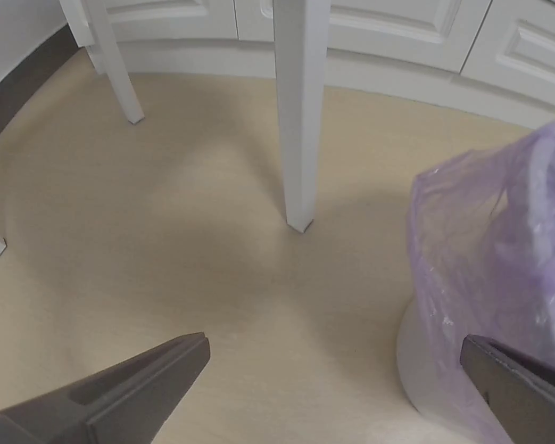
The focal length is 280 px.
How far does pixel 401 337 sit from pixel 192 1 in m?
0.584

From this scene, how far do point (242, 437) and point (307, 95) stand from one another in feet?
1.021

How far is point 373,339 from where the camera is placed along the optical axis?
0.904 feet

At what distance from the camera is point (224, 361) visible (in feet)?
0.916

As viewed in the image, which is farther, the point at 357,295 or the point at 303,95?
the point at 357,295

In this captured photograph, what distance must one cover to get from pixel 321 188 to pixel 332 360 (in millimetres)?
220

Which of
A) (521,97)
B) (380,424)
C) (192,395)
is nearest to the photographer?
(380,424)

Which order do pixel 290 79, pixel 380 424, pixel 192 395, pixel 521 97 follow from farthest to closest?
pixel 521 97 → pixel 192 395 → pixel 380 424 → pixel 290 79

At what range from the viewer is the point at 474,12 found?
27.7 centimetres

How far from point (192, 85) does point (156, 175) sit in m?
0.225

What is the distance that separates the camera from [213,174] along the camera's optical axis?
0.399m

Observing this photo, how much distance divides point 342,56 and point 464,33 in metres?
0.212

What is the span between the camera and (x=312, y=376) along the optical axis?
0.264 m

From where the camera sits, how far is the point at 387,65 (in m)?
0.414

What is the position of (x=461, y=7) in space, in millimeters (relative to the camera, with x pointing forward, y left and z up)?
(279, -262, 324)

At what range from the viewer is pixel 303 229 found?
1.090ft

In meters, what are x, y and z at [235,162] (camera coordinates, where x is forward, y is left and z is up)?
(0.409, 0.064, 0.088)

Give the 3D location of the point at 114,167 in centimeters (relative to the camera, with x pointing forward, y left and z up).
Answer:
(42.3, 26.8, 8.3)

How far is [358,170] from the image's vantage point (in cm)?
38.7

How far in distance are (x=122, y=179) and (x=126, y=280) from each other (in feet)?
0.548

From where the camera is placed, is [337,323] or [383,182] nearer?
[337,323]

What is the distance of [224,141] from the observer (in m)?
0.431

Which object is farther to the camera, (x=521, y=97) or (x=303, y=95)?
(x=521, y=97)
